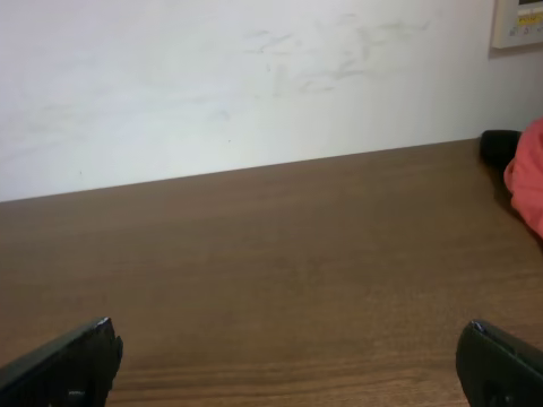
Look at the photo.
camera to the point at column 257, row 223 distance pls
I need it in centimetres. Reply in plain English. Roughly 47.3 centimeters.
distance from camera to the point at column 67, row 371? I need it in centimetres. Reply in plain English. That's 7.6 centimeters.
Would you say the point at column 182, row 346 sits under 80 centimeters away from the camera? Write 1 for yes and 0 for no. 1
